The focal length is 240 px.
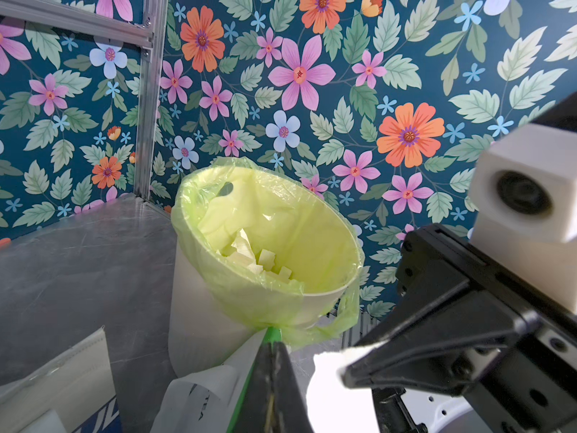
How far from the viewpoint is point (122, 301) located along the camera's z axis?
46.3 cm

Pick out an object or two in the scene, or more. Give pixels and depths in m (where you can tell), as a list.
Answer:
- bin [316, 296]: 0.246 m
- receipt [335, 397]

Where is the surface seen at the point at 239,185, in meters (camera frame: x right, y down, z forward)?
(-0.085, -0.049, 0.413)

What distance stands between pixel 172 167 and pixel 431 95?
25.96 inches

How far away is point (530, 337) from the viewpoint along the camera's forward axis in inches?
4.68

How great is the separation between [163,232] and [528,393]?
0.70 metres

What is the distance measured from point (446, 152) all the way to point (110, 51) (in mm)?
725

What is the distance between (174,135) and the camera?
2.164ft

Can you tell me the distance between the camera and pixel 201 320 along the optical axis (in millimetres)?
285

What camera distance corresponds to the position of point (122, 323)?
433 mm

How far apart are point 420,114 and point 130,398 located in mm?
567

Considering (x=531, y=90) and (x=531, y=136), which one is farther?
(x=531, y=90)

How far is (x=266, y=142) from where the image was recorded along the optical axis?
1.960 ft

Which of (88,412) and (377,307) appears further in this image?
(377,307)

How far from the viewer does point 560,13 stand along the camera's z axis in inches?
15.26

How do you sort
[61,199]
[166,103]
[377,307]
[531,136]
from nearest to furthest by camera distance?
[531,136], [61,199], [166,103], [377,307]

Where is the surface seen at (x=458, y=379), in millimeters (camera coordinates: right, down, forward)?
(85, 77, 126)

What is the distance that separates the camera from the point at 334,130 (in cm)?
54.3
